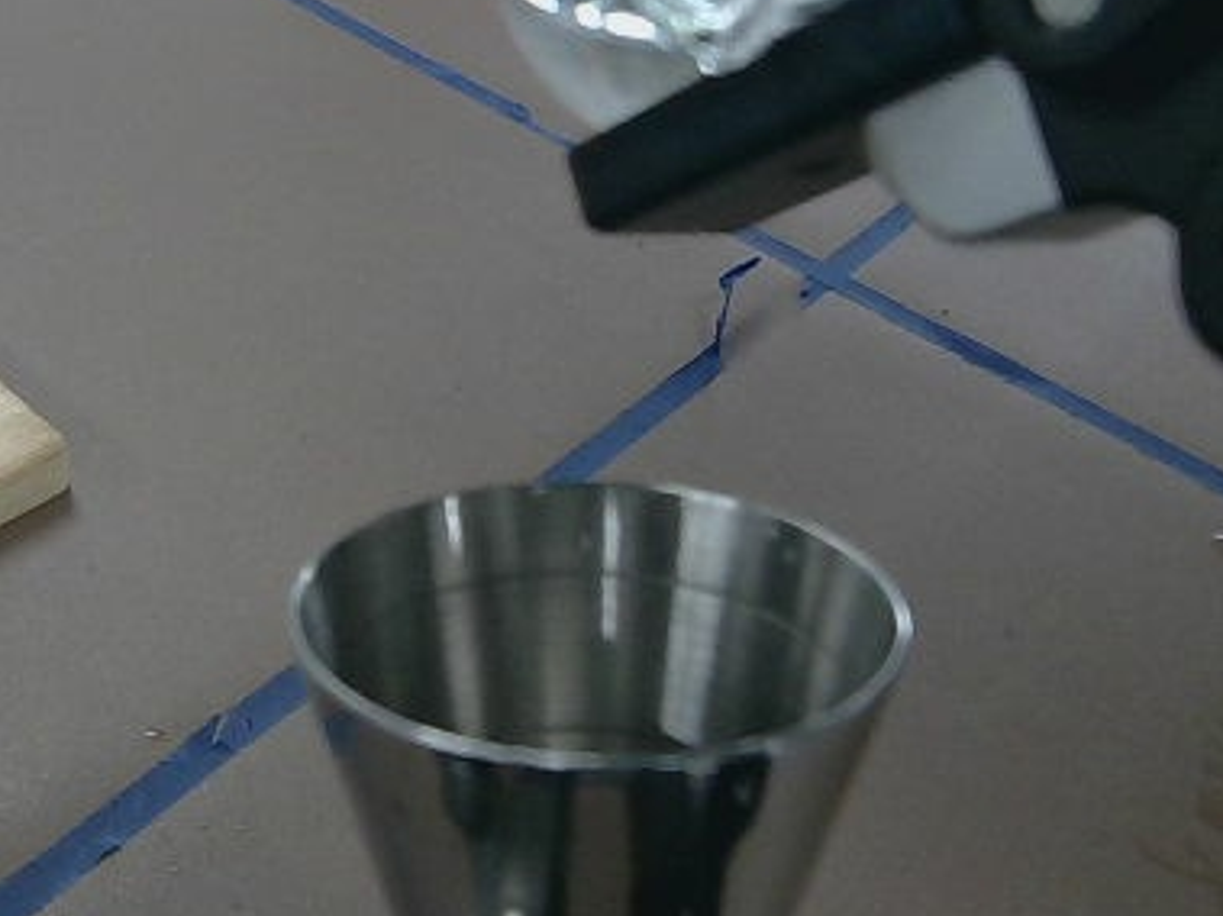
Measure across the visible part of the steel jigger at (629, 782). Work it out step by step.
Real span: about 4.1 cm
Endpoints: (343, 782), (850, 782)
Apparent span = 850 - 343 = 507 px
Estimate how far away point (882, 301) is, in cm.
48.7
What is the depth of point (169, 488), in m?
0.393
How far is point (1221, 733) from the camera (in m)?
0.359
